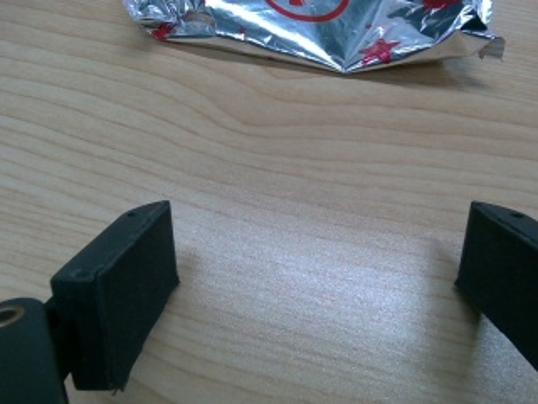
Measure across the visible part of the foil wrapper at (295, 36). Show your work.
Actual span ≈ 12.6 cm
Opposite edges: (153, 36), (495, 36)
Span in the image = 495 − 153 = 342 px
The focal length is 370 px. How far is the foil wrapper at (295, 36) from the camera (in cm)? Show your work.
Distance from the camera = focal length × actual span / span in the image = 370 × 12.6 / 342 = 13.6 cm
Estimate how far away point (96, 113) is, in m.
0.131
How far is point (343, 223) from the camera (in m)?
0.110
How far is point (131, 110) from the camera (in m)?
0.132
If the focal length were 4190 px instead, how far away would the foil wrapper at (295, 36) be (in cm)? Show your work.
Distance from the camera = focal length × actual span / span in the image = 4190 × 12.6 / 342 = 154.4 cm
